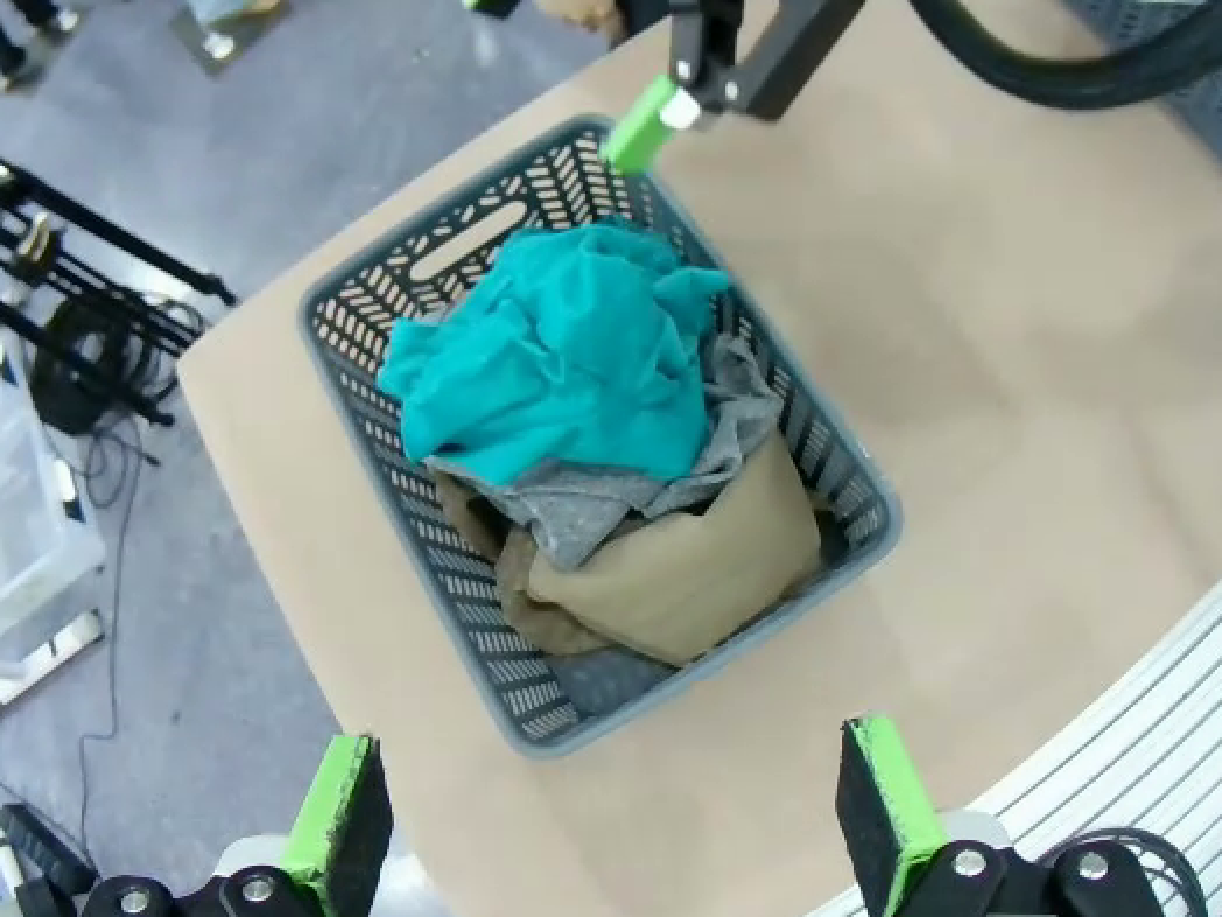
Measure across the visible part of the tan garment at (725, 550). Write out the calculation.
Physical size ≈ 13.8 cm
Edge pixels: (584, 623), (811, 507)
Size in pixels = √((811 − 584)² + (623 − 507)²) = 255 px
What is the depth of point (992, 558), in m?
0.48
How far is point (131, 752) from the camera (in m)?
1.48
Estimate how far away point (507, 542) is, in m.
0.49
